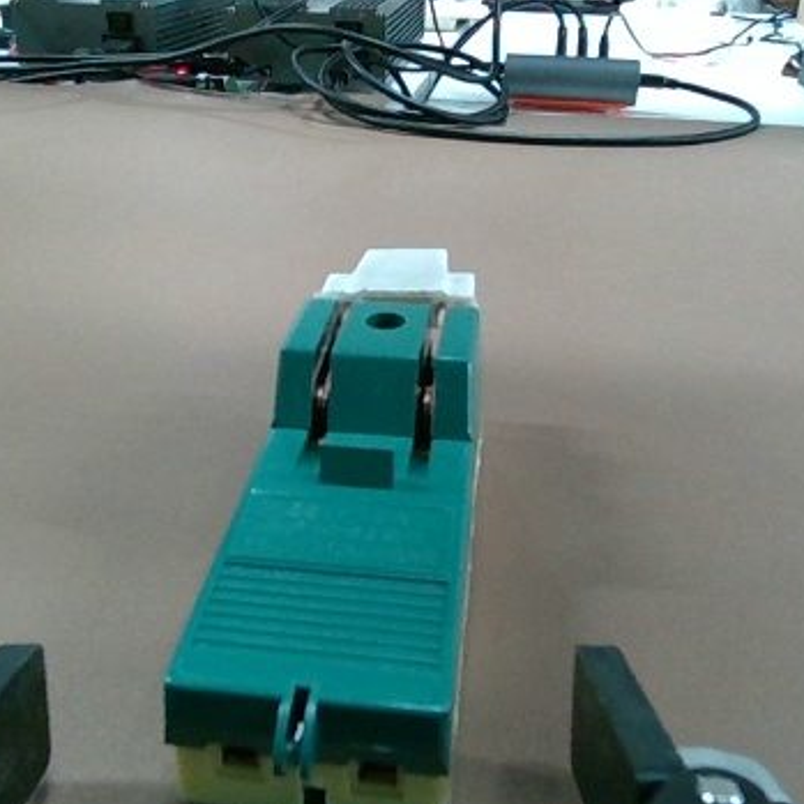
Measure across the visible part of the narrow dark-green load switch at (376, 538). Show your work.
True size ~ 4.2 cm
Endpoints: (230, 526), (469, 546)
Apparent size = sqrt((469 - 230)**2 + (546 - 526)**2) = 240 px
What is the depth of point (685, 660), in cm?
17.4
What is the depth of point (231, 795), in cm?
14.0
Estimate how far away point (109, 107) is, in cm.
58.7
